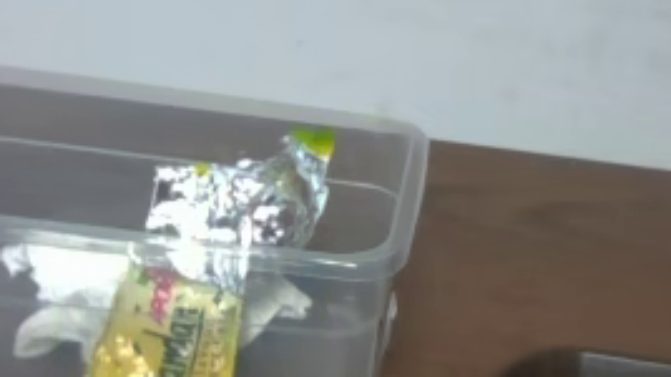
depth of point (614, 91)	585 millimeters
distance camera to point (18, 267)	297 millimeters
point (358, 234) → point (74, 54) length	351 millimeters
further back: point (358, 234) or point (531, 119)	point (531, 119)
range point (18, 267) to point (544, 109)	409 millimeters
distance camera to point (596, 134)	602 millimeters
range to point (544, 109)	601 millimeters
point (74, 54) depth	651 millimeters
